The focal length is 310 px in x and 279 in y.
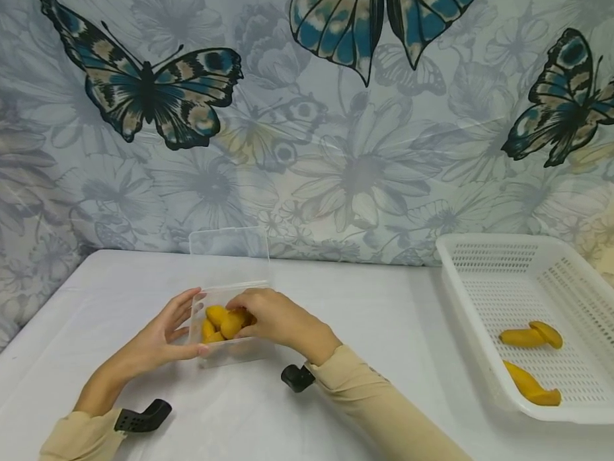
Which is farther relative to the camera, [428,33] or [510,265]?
[510,265]

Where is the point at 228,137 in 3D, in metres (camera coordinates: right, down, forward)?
(-0.122, -0.162, 0.492)

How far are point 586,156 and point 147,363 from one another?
76.4 centimetres

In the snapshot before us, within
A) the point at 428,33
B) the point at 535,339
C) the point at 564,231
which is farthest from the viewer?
the point at 564,231

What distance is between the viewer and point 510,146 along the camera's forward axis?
0.454 meters

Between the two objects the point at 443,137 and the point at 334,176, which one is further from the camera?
the point at 334,176

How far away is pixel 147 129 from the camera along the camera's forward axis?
0.470 metres

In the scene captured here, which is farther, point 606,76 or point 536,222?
point 536,222

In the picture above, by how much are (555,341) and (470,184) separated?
31.5 cm

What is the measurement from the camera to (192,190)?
22.35 inches

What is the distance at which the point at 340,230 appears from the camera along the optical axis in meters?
0.564

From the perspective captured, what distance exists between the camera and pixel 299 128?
0.439 metres

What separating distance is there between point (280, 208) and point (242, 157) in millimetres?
113

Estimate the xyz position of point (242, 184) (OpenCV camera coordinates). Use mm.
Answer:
(-112, -90, 545)

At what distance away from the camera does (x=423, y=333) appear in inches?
20.89

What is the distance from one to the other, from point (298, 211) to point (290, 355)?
264 millimetres

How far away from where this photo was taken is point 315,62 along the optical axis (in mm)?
378

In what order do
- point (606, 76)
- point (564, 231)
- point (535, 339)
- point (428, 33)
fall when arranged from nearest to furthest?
point (428, 33), point (606, 76), point (535, 339), point (564, 231)

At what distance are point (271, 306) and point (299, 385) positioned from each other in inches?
4.44

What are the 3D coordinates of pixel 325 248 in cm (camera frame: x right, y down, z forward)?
(3.8, 4.0, 62.1)

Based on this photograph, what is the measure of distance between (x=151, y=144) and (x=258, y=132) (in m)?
0.167

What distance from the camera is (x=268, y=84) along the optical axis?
1.339ft

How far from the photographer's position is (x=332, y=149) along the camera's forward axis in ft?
1.477
